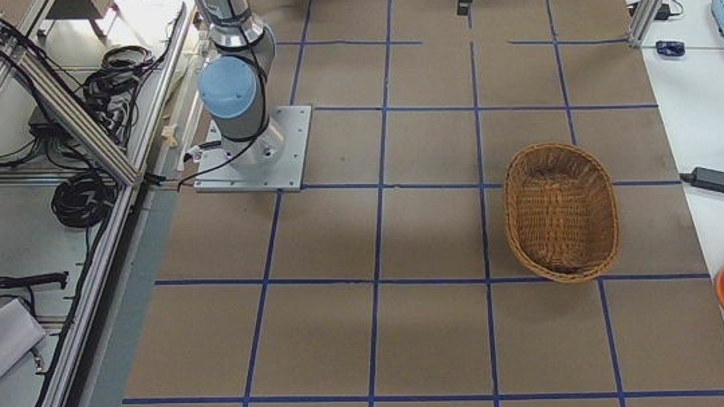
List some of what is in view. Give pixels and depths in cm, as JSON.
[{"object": "woven wicker basket", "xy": [561, 199], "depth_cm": 114.1}, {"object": "small blue device", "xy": [667, 47], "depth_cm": 149.7}, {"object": "black power brick", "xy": [699, 176], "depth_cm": 126.5}, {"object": "coiled black cables", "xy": [83, 200], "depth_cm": 199.0}]
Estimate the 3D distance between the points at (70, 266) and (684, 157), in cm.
207.3
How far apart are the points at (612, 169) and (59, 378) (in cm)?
182.3
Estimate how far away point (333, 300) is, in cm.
104.6
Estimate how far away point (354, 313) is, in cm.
102.9
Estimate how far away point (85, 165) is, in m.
1.919
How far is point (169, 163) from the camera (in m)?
2.195
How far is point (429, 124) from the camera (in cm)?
127.4
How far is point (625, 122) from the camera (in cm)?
127.0
